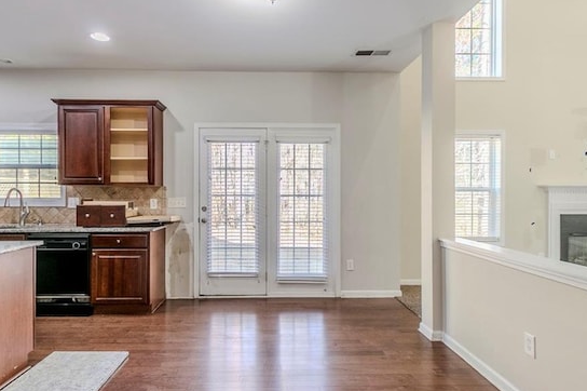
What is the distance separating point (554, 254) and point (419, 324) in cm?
295

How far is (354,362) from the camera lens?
9.29 ft

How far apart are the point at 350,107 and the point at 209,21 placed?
2.04 meters

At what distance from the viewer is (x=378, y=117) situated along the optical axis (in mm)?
4701

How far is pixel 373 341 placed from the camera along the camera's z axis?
3.24m

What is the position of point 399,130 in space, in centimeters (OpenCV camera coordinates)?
(129, -79, 474)

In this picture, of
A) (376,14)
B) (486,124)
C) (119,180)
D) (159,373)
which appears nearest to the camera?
(159,373)

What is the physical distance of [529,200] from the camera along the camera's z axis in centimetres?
528

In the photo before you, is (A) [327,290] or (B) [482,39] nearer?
(A) [327,290]

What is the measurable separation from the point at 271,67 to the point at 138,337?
3.13 metres

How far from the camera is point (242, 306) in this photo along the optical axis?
4.27 m

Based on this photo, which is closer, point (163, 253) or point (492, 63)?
point (163, 253)

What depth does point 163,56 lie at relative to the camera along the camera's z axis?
411 cm

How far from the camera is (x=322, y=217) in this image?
183 inches

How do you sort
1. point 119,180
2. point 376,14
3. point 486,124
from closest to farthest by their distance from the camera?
point 376,14 → point 119,180 → point 486,124

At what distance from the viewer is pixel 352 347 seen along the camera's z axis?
3.12m

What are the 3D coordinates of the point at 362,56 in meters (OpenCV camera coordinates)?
(0.72, -1.47, 4.14)

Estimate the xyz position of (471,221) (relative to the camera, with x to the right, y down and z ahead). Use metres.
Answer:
(2.44, 0.37, 5.36)

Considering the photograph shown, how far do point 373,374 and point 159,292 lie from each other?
267cm

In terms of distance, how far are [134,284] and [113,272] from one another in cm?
24

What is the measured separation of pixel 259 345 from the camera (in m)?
3.15

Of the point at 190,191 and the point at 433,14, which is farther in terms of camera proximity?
the point at 190,191

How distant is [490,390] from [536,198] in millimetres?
3707
